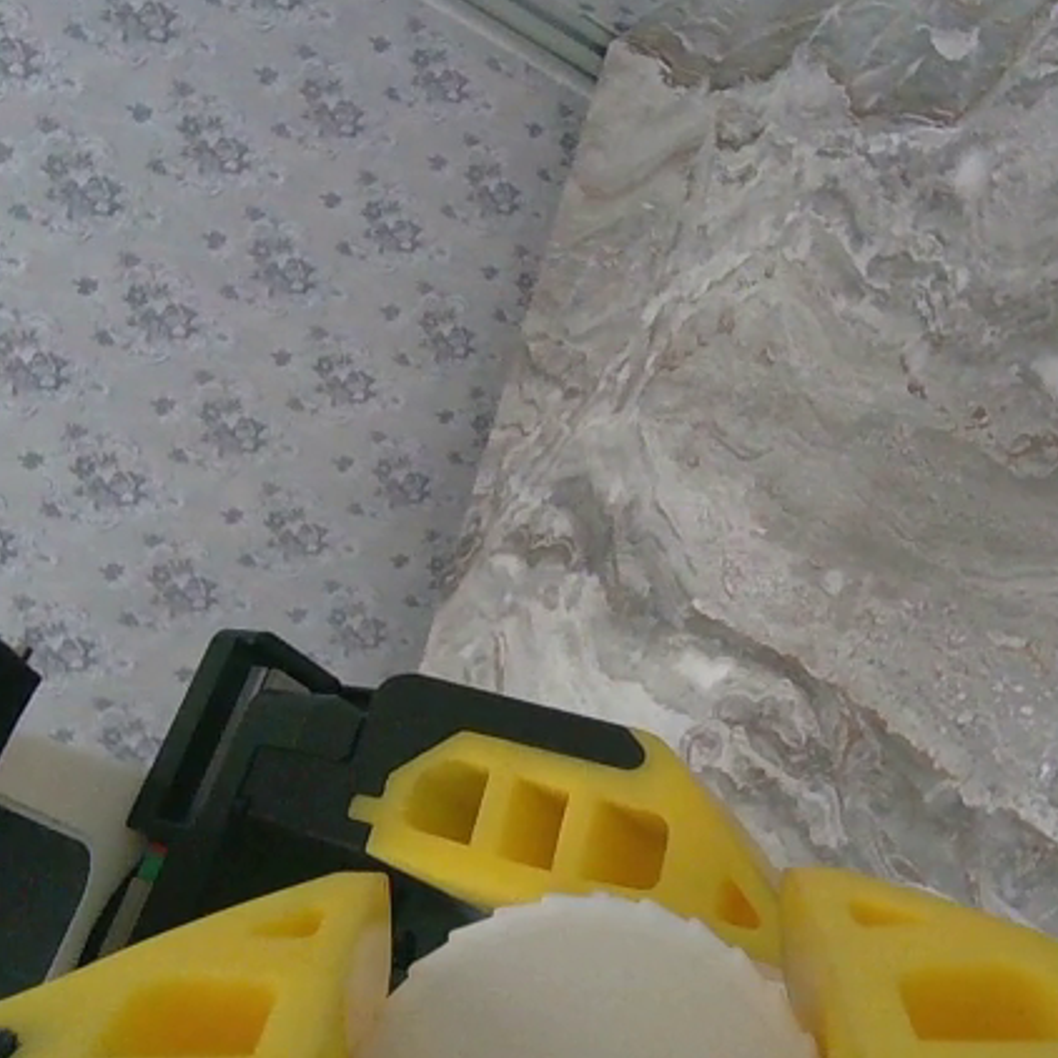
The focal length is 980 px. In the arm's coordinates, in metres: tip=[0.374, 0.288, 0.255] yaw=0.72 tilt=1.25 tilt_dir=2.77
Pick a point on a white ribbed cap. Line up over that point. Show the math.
White ribbed cap: pixel (572, 1021)
Where the gripper would land: (583, 918)
Offset right in the image ≈ 0.009 m
Offset up in the image ≈ -0.011 m
Image right, in the arm's axes = (cos(yaw), sin(yaw)) = (cos(0.72), sin(0.72)) = (0.752, 0.659)
Image up, in the arm's axes = (-sin(yaw), cos(yaw)) = (-0.659, 0.752)
Move = offset right × image right + offset up × image up = 0.009 × (0.752, 0.659) + (-0.011) × (-0.659, 0.752) = (0.014, -0.002) m
New position = tip + move = (0.374, 0.288) + (0.014, -0.002) = (0.388, 0.286) m
Length of the move = √(0.014² + (-0.002)²) = 0.014 m
Lined up before moving (within 0.02 m)? 0.014 < 0.02, so yes
